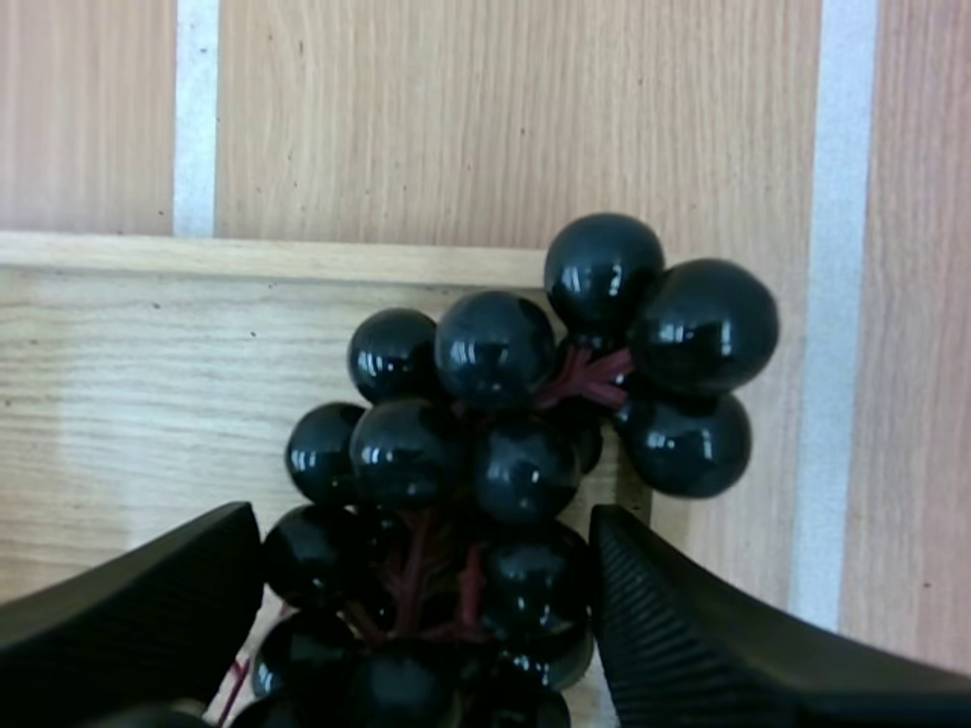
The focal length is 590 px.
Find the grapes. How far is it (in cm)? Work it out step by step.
Location: (509, 440)
Edges: (475, 470), (580, 470)
Span in pixels = 580 - 475 = 105 px
Real span ≈ 1.8 cm
Distance from the camera = focal length × real span / span in pixels = 590 × 1.8 / 105 = 10.1 cm
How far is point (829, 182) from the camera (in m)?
0.136
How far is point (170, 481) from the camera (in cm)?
15.5
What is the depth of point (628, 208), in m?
0.142
